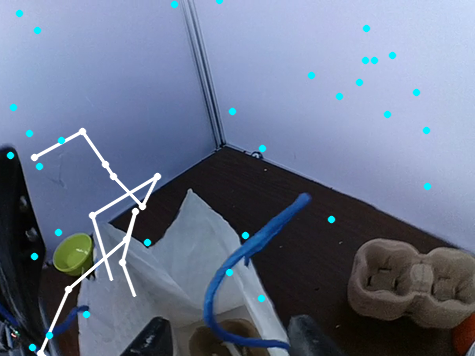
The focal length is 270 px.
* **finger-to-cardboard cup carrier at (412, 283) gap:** 33.8 cm.
